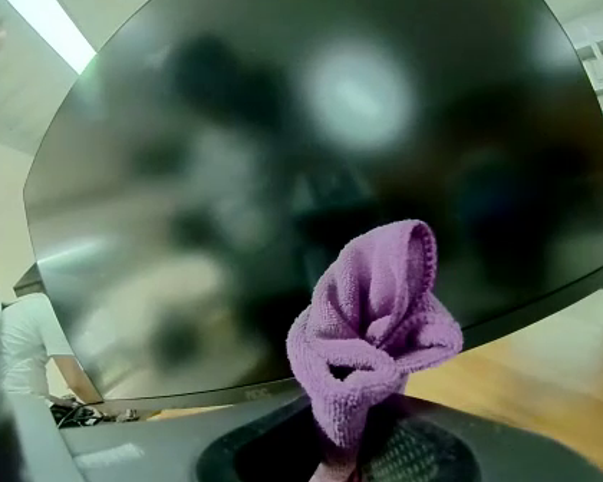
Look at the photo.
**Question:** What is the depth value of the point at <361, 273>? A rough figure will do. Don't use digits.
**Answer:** nine centimetres

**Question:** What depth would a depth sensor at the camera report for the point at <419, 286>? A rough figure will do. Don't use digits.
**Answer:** nine centimetres

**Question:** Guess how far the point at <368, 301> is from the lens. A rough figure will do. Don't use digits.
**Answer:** nine centimetres

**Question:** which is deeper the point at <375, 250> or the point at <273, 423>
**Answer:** the point at <375, 250>

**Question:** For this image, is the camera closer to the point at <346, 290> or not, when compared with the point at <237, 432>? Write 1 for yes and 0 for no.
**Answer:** 0

